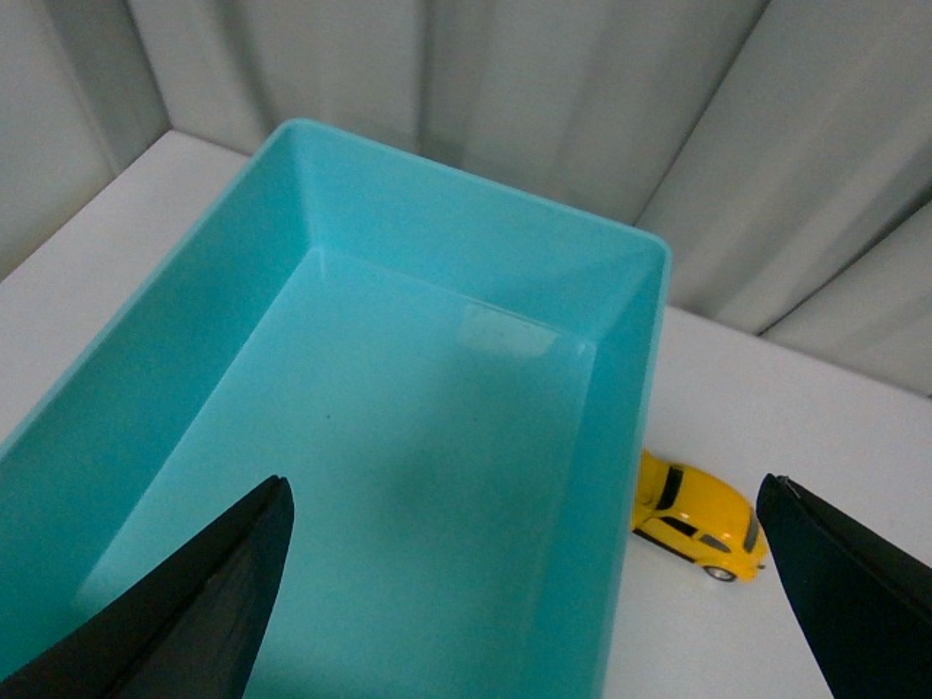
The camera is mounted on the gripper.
What is the full left/right, up/down, forward/back move of the jaws toward the yellow toy near (690, 513)? Use mm.
=> Looks like 115 millimeters to the right, 164 millimeters down and 155 millimeters forward.
Sideways adjustment for the turquoise plastic bin near (393, 331)? Use mm.
=> Around 58 millimeters to the left.
From the tips of the fingers, how far forward along the approach axis is the turquoise plastic bin near (393, 331)? Use mm.
=> That'd be 281 millimeters.
